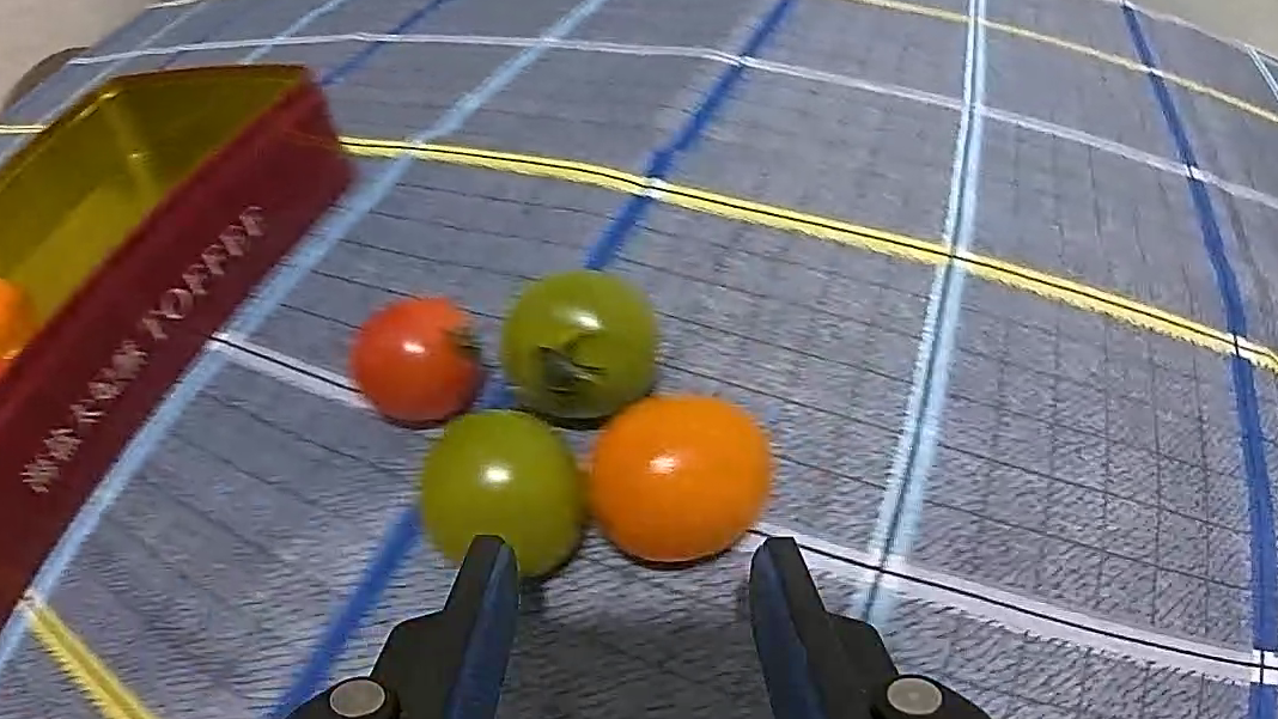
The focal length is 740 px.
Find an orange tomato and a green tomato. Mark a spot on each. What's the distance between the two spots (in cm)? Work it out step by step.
Orange tomato: pixel (681, 475), depth ~ 13.8 cm
Green tomato: pixel (501, 491), depth ~ 13.8 cm
Difference across the image ~ 3.4 cm
Depth difference = 13.8 - 13.8 = 0.0 cm
Straight-line distance = sqrt(difference across the image**2 + depth difference**2) = sqrt(3.4**2 + 0.0**2) = 3.4 cm
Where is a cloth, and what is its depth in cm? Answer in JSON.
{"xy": [347, 464], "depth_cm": 18.1}
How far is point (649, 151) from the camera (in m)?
0.262
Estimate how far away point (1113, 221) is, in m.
0.218
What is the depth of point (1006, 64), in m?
0.298
